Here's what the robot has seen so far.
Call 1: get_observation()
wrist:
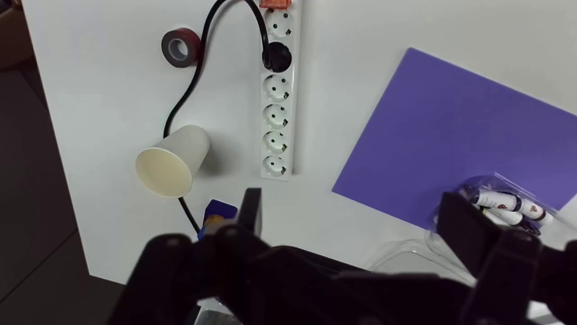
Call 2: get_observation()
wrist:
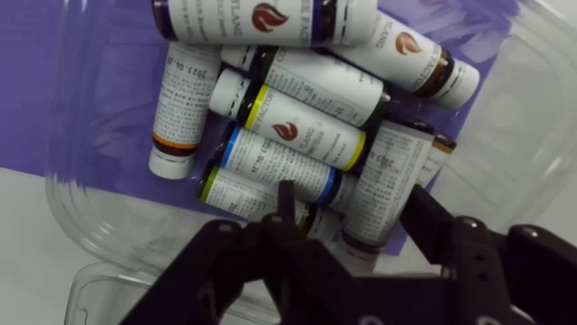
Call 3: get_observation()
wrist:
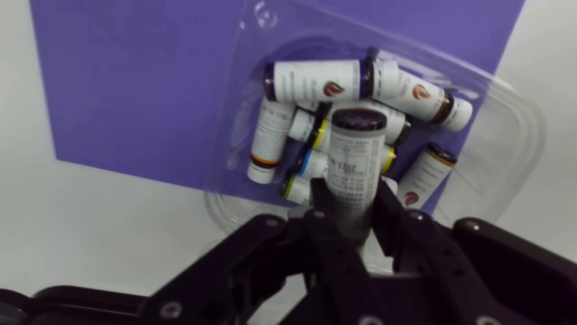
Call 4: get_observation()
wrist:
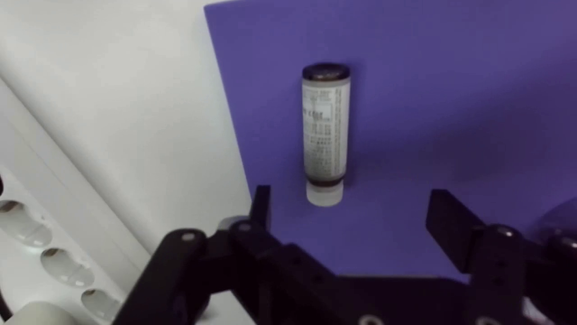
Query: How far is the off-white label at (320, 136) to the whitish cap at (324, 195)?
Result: 1.5in
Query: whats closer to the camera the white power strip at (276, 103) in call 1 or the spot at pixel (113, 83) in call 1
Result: The white power strip at (276, 103) in call 1
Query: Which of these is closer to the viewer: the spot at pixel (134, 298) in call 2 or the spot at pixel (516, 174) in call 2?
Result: The spot at pixel (516, 174) in call 2
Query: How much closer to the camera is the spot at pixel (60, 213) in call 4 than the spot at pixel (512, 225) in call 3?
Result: 2.7in
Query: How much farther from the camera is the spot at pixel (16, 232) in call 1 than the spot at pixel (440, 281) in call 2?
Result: 43.1in
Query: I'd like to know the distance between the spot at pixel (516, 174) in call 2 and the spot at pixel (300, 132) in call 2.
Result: 5.3in
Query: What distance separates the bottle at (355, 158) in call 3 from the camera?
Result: 5.6in
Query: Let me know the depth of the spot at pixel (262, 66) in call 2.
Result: 5.5in
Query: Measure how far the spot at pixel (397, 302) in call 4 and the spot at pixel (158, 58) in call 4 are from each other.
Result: 6.8in
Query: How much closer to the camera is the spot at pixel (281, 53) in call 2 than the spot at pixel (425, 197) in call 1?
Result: 16.1in
